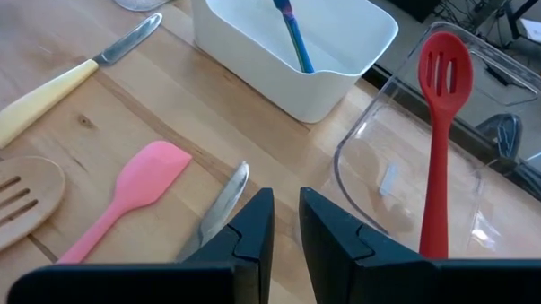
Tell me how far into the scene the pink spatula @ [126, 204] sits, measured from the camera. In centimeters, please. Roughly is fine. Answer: 22 centimeters.
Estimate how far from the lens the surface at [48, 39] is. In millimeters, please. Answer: 282 millimeters.
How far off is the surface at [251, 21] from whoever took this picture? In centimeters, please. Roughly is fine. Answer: 37 centimeters.
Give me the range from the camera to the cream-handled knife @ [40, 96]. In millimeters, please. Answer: 247 millimeters.
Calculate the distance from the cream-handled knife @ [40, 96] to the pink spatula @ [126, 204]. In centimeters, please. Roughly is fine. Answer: 13 centimeters.
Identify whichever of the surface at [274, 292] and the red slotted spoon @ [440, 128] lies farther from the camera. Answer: The red slotted spoon @ [440, 128].
